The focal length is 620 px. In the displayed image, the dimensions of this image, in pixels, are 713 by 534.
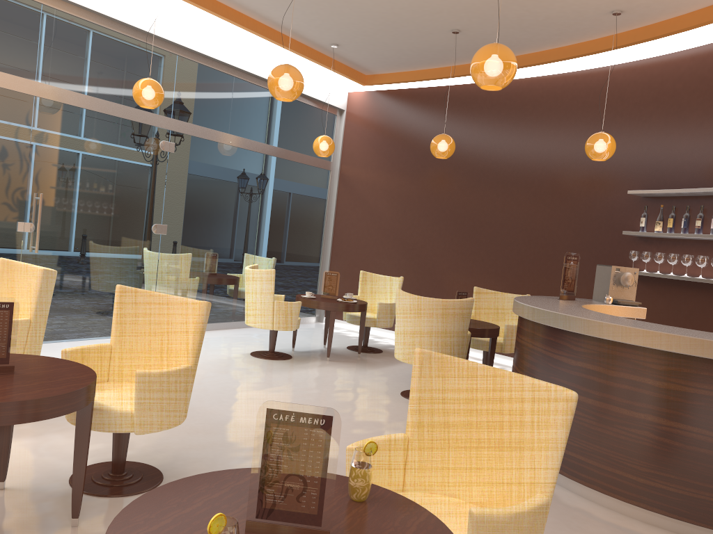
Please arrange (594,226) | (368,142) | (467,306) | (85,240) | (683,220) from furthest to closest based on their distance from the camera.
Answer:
(368,142) → (594,226) → (85,240) → (683,220) → (467,306)

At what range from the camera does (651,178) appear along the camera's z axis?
22.2 feet

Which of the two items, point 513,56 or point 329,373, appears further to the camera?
point 329,373

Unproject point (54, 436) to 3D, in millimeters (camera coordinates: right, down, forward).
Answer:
(-1892, 1063, 3871)

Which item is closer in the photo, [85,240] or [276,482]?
[276,482]

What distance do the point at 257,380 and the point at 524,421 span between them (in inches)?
155

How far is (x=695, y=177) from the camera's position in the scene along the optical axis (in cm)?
631

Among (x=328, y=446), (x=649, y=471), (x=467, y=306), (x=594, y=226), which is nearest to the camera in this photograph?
(x=328, y=446)

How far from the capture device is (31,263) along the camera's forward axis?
6250 millimetres

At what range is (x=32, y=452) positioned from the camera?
11.8 ft

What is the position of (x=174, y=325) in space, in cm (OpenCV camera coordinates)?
(-106, 34, 361)

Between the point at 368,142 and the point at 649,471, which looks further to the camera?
the point at 368,142

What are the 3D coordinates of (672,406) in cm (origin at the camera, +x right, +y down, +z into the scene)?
(175, 77, 341)

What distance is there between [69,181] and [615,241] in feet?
19.9

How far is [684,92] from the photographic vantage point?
6512 millimetres

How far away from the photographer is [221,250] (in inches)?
327

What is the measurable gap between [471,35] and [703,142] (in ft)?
9.35

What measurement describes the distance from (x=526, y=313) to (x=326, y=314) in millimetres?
3895

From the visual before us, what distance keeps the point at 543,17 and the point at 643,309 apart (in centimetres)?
330

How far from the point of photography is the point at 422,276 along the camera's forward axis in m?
9.13

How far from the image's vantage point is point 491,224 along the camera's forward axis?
8.44 metres

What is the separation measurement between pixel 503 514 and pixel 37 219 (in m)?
5.87

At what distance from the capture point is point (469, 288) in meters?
8.64
